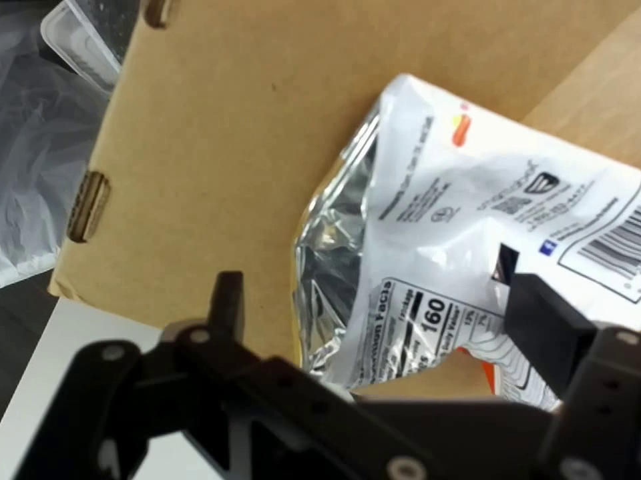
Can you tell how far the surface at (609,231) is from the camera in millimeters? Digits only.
175
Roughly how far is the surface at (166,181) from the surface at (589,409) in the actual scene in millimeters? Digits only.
145
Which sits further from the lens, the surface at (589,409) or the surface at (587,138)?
surface at (587,138)
